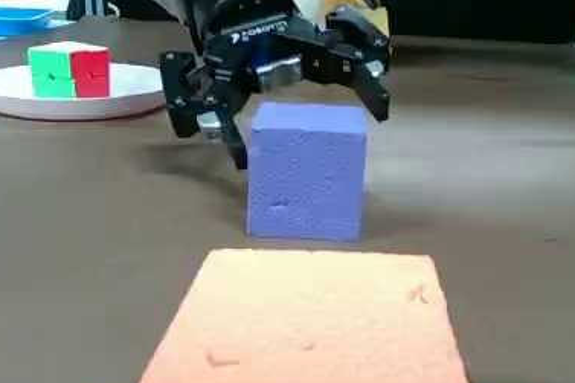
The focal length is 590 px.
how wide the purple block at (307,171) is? 5.8 cm
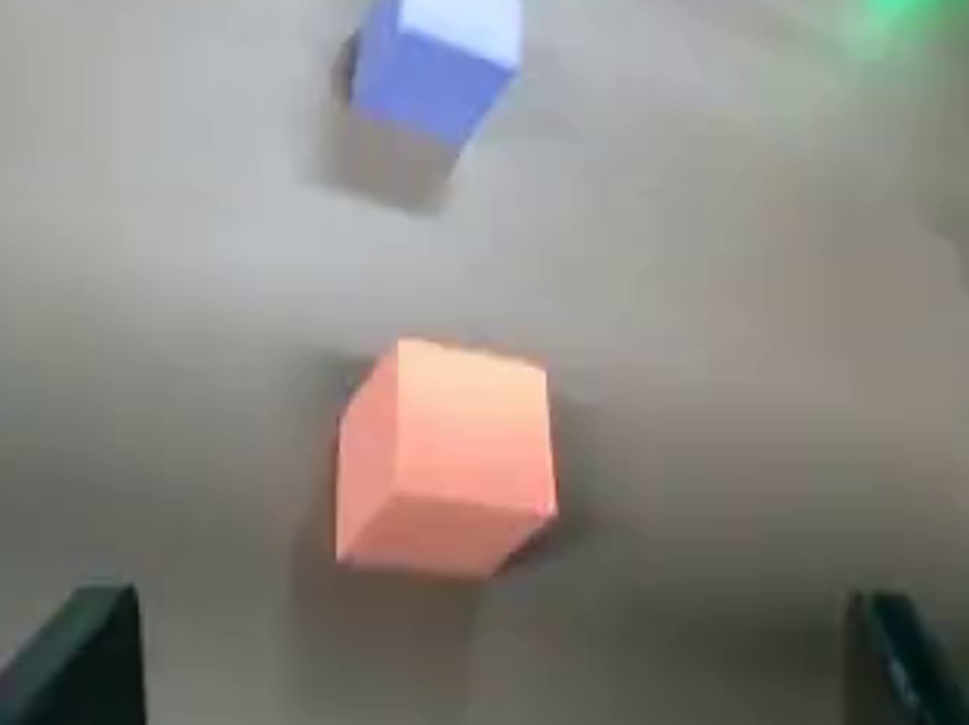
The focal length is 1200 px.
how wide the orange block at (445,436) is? 8.4 cm
